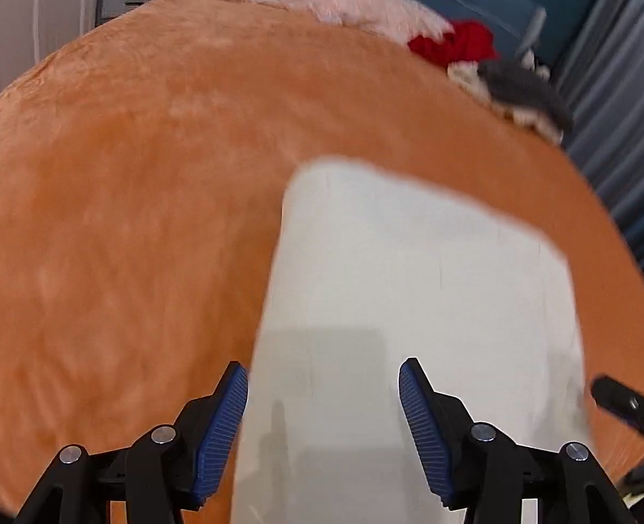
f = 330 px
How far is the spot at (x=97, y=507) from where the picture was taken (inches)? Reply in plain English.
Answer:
Close to 2.0 inches.
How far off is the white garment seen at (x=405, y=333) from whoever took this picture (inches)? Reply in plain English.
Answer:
It's about 7.8 inches away.
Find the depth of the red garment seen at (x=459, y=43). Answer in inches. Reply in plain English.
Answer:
That's 43.6 inches.
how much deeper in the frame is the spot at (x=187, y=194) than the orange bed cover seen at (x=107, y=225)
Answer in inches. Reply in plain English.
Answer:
Depth difference is 2.1 inches.
